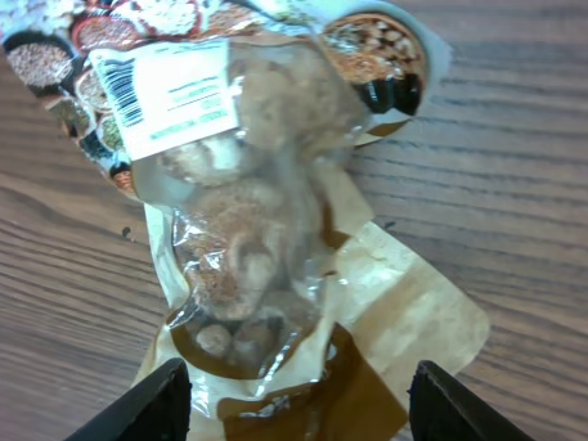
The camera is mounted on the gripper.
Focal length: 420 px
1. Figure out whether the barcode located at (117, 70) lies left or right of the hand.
left
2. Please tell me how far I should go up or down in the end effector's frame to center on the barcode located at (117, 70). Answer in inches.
up: 2.5
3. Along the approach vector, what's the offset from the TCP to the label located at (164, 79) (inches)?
2.6
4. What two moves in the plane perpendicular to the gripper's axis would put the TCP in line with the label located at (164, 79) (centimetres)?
left: 4.3, up: 6.0
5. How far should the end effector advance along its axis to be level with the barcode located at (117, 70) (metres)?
0.072
